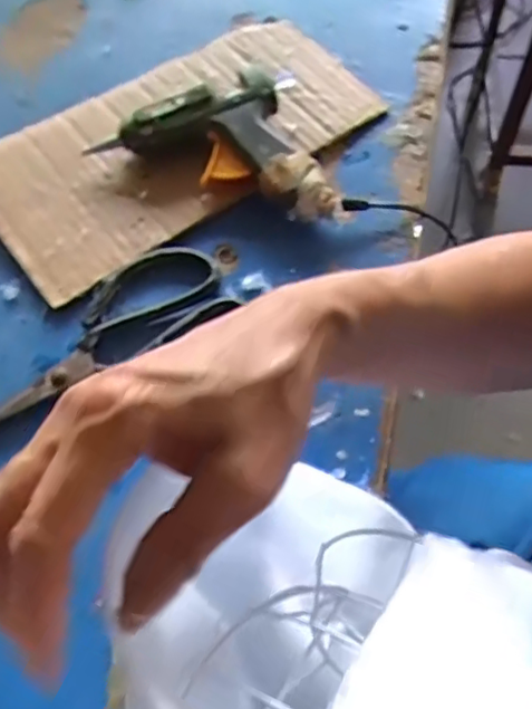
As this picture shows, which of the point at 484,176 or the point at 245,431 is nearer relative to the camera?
the point at 245,431

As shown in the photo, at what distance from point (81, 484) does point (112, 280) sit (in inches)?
9.77

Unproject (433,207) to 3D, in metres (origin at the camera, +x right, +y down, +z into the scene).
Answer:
(0.306, -0.269, 1.223)

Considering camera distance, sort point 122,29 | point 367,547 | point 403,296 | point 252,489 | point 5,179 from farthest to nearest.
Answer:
point 122,29 > point 5,179 > point 367,547 > point 403,296 > point 252,489

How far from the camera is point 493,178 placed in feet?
4.096

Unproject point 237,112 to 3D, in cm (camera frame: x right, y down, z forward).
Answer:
(-1.9, -16.2, 44.8)

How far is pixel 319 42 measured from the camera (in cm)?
52.4

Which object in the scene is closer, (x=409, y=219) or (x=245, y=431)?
(x=245, y=431)

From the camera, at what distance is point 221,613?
295mm

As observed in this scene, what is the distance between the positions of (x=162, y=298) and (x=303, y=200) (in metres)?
0.111

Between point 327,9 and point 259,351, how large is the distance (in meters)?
0.439

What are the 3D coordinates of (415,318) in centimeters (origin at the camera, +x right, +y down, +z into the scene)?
(5.7, -1.4, 25.6)

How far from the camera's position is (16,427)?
372 millimetres

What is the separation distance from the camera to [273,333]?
218mm

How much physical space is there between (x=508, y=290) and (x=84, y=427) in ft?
0.609

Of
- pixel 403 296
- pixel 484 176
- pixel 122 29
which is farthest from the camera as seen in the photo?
pixel 484 176

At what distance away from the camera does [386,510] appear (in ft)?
1.147

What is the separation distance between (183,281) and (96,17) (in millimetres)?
276

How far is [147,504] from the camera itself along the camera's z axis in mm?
224

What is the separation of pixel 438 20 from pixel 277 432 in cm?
47.3

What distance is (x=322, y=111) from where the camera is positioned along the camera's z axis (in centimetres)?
48.3

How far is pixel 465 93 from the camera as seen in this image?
4.659 feet
